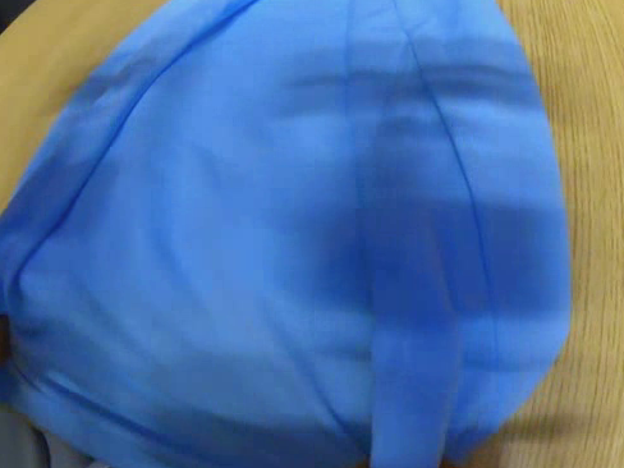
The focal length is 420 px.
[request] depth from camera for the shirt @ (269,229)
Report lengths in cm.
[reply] 15.5 cm
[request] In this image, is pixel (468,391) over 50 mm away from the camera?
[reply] Yes
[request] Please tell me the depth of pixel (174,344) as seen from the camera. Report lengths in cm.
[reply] 15.2 cm
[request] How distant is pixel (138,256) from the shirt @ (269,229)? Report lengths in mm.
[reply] 61 mm
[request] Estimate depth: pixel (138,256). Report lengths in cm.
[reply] 16.7 cm
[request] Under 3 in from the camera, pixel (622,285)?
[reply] No
